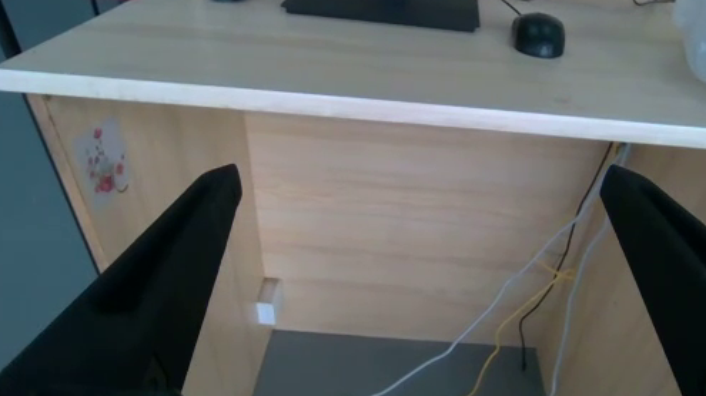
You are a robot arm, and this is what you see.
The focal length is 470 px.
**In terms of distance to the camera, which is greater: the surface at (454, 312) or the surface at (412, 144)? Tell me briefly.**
The surface at (454, 312), by depth.

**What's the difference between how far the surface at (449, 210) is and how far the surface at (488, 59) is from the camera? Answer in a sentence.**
My estimate is 527 millimetres.

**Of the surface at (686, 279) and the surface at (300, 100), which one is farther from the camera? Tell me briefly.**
Probably the surface at (300, 100).

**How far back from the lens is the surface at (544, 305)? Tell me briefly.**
Looks like 1089 millimetres.

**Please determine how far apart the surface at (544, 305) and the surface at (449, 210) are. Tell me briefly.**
Around 371 millimetres.

